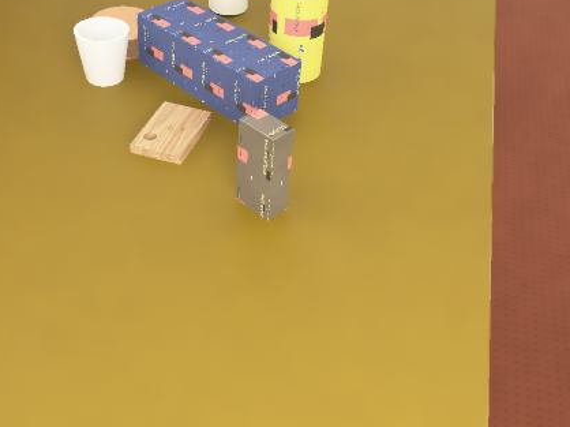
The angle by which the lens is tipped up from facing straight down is 49°.
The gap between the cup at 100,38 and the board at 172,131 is 76 mm.
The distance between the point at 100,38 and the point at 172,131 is 173 mm.
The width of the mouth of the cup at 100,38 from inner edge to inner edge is 54 mm.
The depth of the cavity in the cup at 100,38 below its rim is 59 mm.
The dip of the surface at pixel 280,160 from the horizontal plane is 90°.
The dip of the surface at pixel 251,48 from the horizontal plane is 0°.
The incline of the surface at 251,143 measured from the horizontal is 90°.
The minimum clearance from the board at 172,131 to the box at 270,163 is 78 mm.
